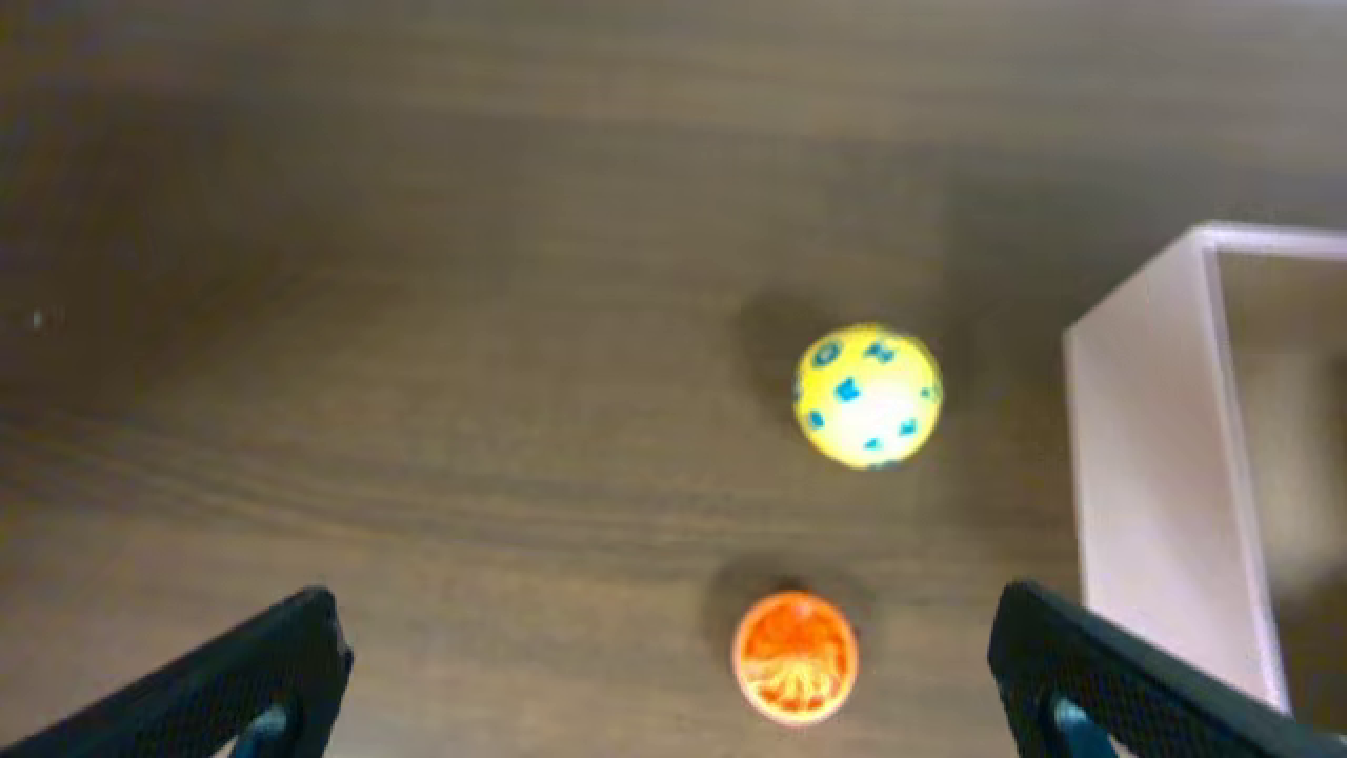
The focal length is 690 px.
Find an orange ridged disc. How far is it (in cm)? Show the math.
Pixel: (796, 655)
Endpoints: (733, 659), (857, 659)
Span in pixels = 857 - 733 = 124 px
Actual span ≈ 5.3 cm
Depth = focal length · actual span / span in pixels = 690 · 5.3 / 124 = 29.5 cm
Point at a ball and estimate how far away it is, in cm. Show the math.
Pixel: (868, 375)
Endpoints: (794, 396), (941, 396)
Span in pixels = 941 - 794 = 147 px
Actual span ≈ 6.5 cm
Depth = focal length · actual span / span in pixels = 690 · 6.5 / 147 = 30.5 cm
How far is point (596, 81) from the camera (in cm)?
45.0
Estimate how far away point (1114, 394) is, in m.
0.322
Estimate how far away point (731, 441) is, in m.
0.357
